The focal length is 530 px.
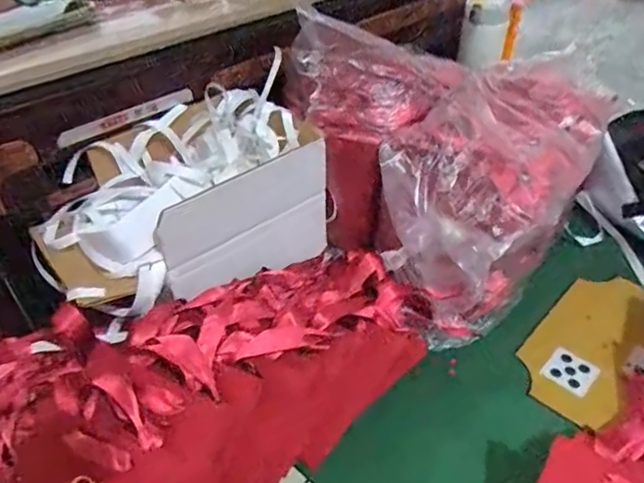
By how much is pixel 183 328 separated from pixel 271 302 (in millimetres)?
85

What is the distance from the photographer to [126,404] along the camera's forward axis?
41.1 centimetres

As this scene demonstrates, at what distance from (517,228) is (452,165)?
88 mm

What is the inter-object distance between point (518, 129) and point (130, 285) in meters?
0.403

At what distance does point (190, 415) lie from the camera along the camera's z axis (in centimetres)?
41.0

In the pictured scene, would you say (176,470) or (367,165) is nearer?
(176,470)

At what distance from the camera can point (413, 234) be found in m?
0.532

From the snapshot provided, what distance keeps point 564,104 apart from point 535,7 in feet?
6.970

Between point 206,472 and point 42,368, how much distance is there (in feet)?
0.741

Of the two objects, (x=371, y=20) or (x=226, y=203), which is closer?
(x=226, y=203)

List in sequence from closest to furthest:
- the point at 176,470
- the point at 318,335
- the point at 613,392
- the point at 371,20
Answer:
1. the point at 176,470
2. the point at 318,335
3. the point at 613,392
4. the point at 371,20

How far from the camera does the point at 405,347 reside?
50.6 centimetres

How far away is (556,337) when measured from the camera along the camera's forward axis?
1.809 ft

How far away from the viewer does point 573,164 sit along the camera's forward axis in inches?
20.62

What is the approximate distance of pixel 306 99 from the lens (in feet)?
1.918

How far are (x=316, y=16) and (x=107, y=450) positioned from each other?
1.388 feet

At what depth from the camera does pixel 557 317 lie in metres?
0.570

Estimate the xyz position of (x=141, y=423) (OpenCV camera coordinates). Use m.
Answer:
(-0.138, 0.139, 0.404)

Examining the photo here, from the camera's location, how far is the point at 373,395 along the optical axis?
1.599 feet

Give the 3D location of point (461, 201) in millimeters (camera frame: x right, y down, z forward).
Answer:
(127, -37, 480)

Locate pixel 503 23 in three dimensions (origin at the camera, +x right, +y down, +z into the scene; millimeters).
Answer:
(249, -300, 729)

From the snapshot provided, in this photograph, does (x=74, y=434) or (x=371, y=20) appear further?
(x=371, y=20)

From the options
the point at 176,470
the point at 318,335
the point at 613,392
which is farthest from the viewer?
the point at 613,392
